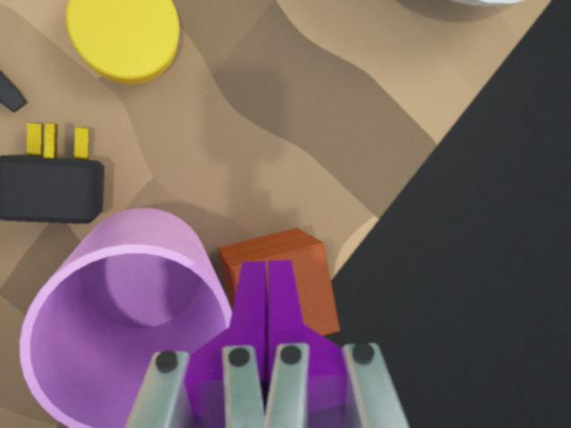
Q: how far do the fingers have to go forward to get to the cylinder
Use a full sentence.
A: The remaining forward travel before the fingers are even with the cylinder is 142 mm.
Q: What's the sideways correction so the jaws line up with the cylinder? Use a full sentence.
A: The sideways correction needed to align the end effector with the cylinder is 71 mm to the left.
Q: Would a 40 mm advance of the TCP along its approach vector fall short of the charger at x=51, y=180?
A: Yes.
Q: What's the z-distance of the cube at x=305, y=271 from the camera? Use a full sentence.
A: Looking through the camera, the cube at x=305, y=271 is about 233 mm away.
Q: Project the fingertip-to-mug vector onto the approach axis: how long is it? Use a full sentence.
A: Along where the gripper points, the separation between its tips and the mug is 84 mm.
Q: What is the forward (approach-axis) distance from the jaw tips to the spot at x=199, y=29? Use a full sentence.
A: The approach depth from the fingertips to the spot at x=199, y=29 is about 174 mm.
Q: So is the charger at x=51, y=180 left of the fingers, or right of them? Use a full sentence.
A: In this image, the charger at x=51, y=180 sits on the gripper's left.
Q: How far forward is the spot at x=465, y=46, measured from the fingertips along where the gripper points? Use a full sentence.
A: Along where the gripper points, the separation between its tips and the spot at x=465, y=46 is 211 mm.
